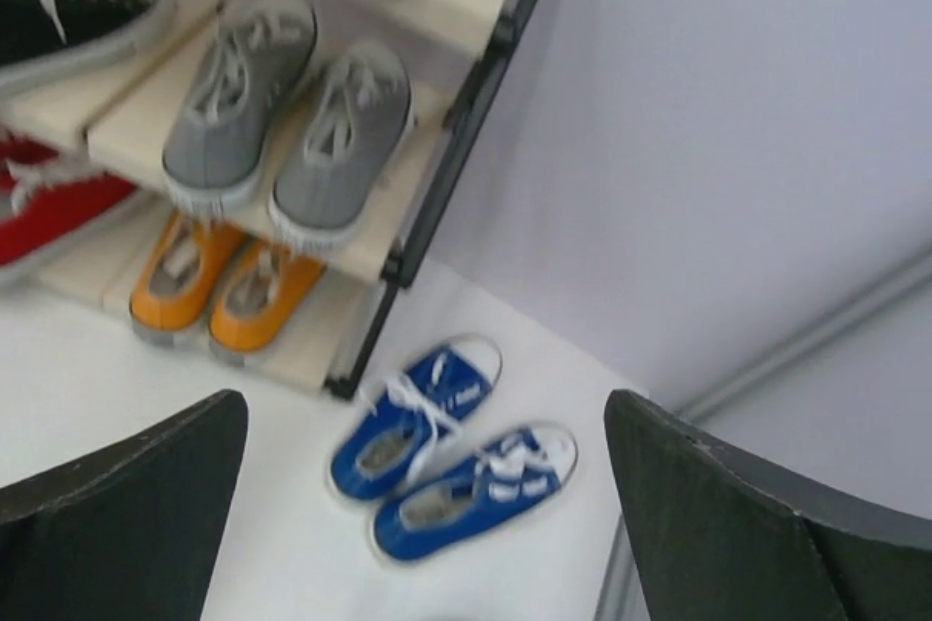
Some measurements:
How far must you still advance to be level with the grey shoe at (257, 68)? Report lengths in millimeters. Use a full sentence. Projected onto the approach axis, the distance from the fingertips to the grey shoe at (257, 68) comes to 322 mm.
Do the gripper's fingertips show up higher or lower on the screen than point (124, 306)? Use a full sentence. The gripper's fingertips are lower in the photo.
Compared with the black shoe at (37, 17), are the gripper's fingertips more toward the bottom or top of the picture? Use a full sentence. The gripper's fingertips are nearer the bottom of the picture than the black shoe at (37, 17).
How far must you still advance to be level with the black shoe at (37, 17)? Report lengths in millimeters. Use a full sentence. Projected onto the approach axis, the distance from the fingertips to the black shoe at (37, 17) comes to 333 mm.
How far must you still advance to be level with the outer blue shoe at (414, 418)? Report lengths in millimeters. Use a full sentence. Projected onto the approach axis, the distance from the fingertips to the outer blue shoe at (414, 418) comes to 222 mm.
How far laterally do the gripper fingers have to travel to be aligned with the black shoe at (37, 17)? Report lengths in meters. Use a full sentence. For the fingers to line up with the black shoe at (37, 17), the hand should shift 0.264 m left.
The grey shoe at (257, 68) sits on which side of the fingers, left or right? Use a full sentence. To grasp the grey shoe at (257, 68), the jaws have to slide left.
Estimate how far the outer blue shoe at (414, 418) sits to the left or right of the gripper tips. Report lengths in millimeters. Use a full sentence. The off-center distance of the outer blue shoe at (414, 418) from the gripper centerline is 20 mm left.
